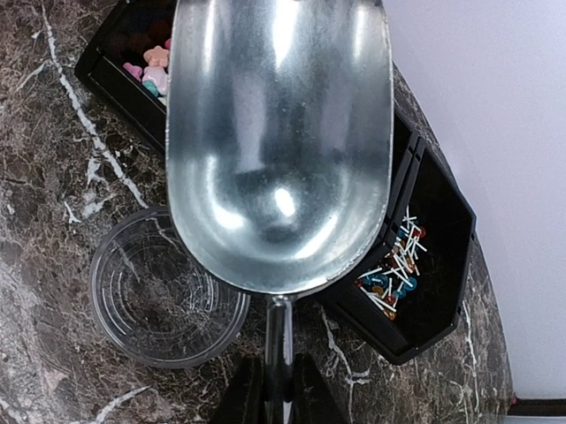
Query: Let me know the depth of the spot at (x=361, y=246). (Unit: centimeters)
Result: Its depth is about 8.6 centimeters.
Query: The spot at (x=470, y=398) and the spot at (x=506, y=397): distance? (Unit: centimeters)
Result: They're about 20.1 centimeters apart.
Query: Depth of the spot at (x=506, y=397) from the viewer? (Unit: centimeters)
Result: Depth: 40.3 centimeters.
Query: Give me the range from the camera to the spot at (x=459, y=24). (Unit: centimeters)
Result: It's about 37.9 centimeters away.
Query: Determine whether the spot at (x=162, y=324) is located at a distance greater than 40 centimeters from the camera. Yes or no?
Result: No.
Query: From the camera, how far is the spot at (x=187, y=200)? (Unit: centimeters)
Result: I'd estimate 8.3 centimeters.
